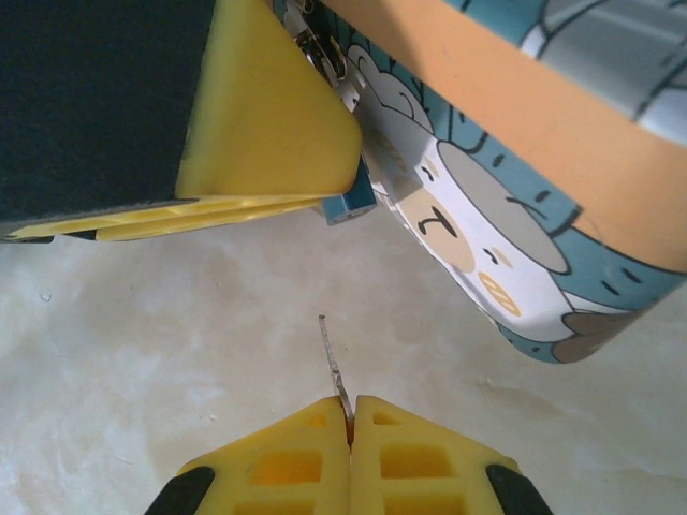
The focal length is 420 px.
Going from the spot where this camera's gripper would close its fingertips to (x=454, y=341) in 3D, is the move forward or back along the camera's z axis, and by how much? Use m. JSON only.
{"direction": "forward", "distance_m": 0.038}

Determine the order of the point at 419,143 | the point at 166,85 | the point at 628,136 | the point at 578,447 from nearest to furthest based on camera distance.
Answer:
the point at 628,136
the point at 166,85
the point at 419,143
the point at 578,447

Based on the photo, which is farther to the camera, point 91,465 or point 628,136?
point 91,465

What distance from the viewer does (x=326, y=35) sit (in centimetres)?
8.9

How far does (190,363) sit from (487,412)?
10.5 centimetres

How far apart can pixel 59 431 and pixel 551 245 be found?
0.19 m

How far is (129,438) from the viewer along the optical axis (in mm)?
153

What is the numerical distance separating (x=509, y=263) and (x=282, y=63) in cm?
5.3

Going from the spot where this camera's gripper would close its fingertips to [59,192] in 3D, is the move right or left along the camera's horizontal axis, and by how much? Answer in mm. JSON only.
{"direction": "left", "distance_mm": 40}

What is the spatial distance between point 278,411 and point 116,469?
0.215 ft

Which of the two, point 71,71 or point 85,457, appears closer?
point 71,71

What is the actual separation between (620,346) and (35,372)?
217mm

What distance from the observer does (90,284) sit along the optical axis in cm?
18.4

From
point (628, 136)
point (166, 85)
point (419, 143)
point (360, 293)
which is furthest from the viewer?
point (360, 293)

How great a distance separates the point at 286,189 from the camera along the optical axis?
75 millimetres

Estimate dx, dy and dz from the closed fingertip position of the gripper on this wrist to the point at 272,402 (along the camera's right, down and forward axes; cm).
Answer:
(-2.5, 1.2, 4.9)

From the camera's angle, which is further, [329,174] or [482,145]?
[329,174]

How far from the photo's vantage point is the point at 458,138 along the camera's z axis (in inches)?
2.65

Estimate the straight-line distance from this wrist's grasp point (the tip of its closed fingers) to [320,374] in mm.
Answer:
48

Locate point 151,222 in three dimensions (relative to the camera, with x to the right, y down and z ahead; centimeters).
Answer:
(-4.5, -0.9, 9.9)

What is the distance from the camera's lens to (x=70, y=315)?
7.15 inches

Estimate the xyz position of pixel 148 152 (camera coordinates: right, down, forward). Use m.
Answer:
(-0.028, -0.016, 0.060)

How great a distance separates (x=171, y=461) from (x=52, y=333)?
85 millimetres

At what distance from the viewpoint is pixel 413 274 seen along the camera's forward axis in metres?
0.14

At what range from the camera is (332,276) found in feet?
0.50

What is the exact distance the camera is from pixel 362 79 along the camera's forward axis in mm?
87

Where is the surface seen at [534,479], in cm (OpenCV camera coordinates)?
(5.1, 5.9, 11.3)
